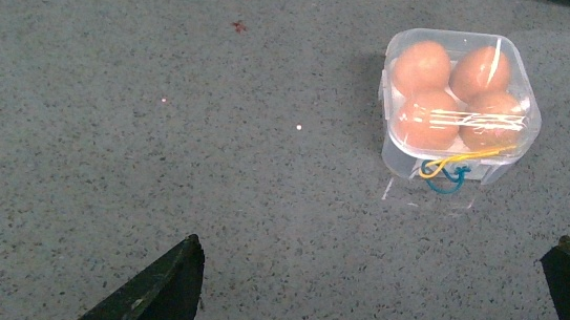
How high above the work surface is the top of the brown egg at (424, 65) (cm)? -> 6.1 cm
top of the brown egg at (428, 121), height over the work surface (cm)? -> 5.7 cm
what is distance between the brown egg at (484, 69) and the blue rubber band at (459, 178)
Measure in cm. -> 8.1 cm
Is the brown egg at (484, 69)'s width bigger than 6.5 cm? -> no
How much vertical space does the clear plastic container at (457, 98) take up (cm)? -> 6.3 cm
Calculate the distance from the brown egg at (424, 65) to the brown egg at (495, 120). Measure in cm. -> 6.0 cm
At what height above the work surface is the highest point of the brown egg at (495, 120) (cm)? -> 5.8 cm
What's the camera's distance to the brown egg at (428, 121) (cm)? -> 26.4 cm
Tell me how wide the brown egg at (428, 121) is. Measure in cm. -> 3.9 cm
